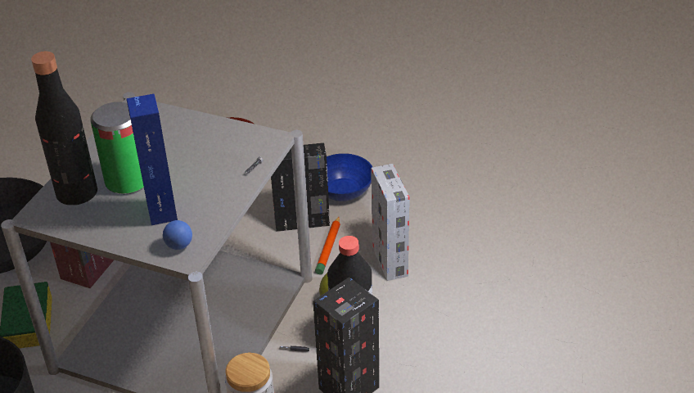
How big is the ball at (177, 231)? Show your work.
True size: about 3.8 cm
Opposite edges: (177, 220), (177, 249)
Size in the image = 249 - 220 = 29 px
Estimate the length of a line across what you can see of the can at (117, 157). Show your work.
True size: about 13.1 cm
Opposite edges: (107, 104), (124, 193)
Size in the image = sqrt((124 - 107)^2 + (193 - 104)^2) = 91 px
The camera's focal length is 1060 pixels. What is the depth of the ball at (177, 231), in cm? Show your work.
Distance from the camera = focal length * true size / size in the image = 1060 * 3.8 / 29 = 138.9 cm
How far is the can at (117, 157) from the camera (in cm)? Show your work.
Distance from the camera = focal length * true size / size in the image = 1060 * 13.1 / 91 = 152.6 cm
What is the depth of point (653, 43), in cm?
236.8
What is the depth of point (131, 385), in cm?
165.7
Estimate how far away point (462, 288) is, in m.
1.813
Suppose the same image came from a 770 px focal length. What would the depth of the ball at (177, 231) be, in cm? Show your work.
Distance from the camera = focal length * true size / size in the image = 770 * 3.8 / 29 = 100.9 cm
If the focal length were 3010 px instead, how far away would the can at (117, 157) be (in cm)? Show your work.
Distance from the camera = focal length * true size / size in the image = 3010 * 13.1 / 91 = 433.3 cm
